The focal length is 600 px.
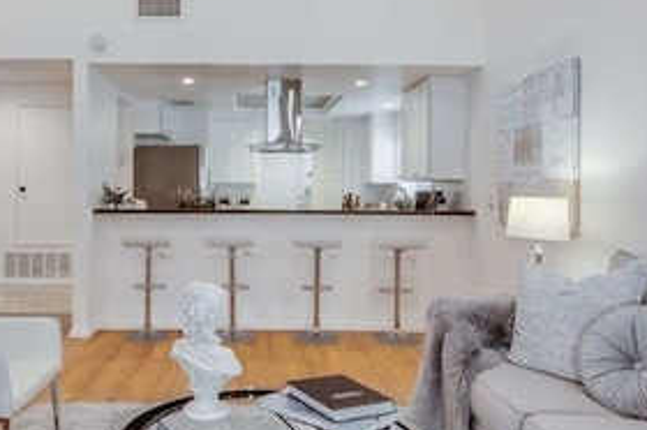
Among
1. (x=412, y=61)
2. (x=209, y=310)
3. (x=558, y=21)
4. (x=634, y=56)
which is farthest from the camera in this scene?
(x=412, y=61)

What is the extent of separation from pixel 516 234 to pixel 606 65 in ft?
3.50

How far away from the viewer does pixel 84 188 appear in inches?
189

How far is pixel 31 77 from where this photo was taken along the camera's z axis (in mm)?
5923

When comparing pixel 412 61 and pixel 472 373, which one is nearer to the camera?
pixel 472 373

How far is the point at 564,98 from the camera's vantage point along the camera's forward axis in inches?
152

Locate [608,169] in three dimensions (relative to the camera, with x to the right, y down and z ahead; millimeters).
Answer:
(1523, -254, 3500)

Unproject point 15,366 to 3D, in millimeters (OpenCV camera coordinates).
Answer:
(-1361, 662, 2495)

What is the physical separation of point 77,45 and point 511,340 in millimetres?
4001

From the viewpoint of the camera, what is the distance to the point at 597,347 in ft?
7.49

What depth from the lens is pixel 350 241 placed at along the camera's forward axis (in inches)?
211

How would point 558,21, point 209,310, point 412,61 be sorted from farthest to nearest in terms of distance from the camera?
point 412,61 → point 558,21 → point 209,310

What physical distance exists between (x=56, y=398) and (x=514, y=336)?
79.2 inches

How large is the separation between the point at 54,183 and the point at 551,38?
206 inches

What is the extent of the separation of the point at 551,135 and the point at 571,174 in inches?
14.4

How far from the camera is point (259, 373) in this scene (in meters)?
4.04

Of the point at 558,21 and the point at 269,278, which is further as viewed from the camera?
the point at 269,278

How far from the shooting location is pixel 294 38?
16.4 feet

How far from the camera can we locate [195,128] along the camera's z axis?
750 cm

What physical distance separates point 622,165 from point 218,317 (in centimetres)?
246

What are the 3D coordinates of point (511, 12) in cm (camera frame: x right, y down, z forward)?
(137, -153, 467)

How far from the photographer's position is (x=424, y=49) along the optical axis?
16.8 feet

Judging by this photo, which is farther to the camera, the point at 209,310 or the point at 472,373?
the point at 472,373
